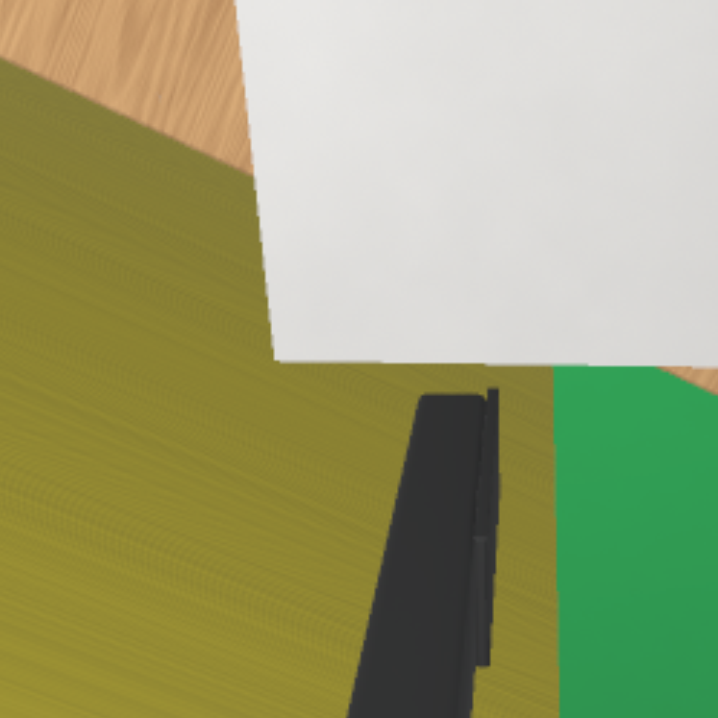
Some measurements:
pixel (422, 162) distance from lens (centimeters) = 29.0
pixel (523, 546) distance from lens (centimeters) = 75.4
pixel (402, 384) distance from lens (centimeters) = 86.2
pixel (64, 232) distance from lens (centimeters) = 84.4
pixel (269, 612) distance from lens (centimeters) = 61.8
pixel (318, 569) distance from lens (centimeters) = 65.9
